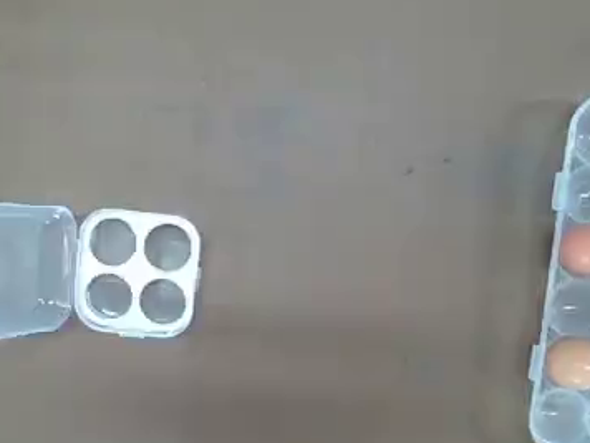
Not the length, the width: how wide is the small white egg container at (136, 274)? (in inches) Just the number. 4.0
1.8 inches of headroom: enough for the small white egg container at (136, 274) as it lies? yep
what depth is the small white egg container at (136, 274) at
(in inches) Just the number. 21.4
